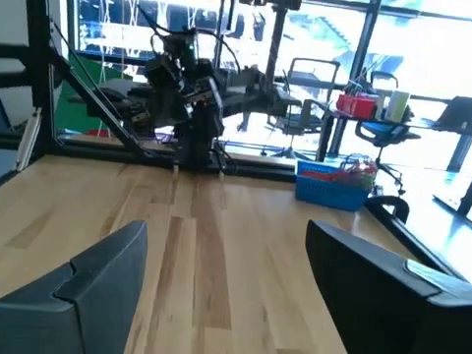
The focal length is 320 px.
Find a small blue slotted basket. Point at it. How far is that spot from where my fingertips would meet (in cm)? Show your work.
Where the fingertips would meet: at (233, 232), depth ≈ 10.9 cm
Small blue slotted basket: at (336, 196), depth ≈ 66.1 cm
Ahead = object depth - fingertip depth = 66.1 - 10.9 = 55.2 cm
Right of the fingertips ≈ 26.8 cm
Down from the fingertips ≈ 1.9 cm
Straight-line distance = sqrt(ahead^2 + right^2 + down^2) = sqrt(55.2^2 + 26.8^2 + 1.9^2) = 61.4 cm
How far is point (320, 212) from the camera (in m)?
0.641
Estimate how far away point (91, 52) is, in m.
3.427
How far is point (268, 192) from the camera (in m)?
0.702
